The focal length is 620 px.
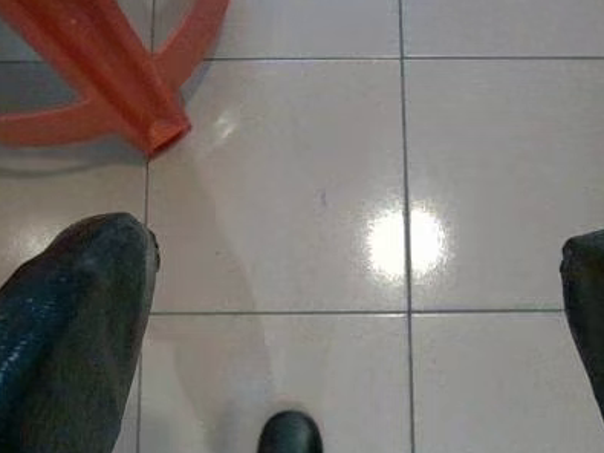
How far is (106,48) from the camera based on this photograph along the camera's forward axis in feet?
1.767

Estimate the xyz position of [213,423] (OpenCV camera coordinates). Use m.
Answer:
(-0.094, 0.207, 0.659)

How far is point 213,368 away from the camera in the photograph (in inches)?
26.30

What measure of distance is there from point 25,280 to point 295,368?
61.0 cm

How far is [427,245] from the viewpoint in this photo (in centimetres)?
68.7

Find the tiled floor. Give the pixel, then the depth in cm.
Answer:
(513,162), 70.4 cm

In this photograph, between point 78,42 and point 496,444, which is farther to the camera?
point 496,444

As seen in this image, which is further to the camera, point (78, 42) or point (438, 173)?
point (438, 173)

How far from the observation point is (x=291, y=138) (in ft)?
2.320

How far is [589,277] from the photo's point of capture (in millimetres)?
92

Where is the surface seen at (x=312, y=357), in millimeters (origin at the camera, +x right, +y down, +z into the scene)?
(11, 140, 668)

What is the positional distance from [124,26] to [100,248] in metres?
0.510

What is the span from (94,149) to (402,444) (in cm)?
46.8

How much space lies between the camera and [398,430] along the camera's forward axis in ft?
2.140

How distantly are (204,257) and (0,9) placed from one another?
1.078 ft

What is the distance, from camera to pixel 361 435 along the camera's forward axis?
0.652 metres

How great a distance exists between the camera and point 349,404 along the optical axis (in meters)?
0.658
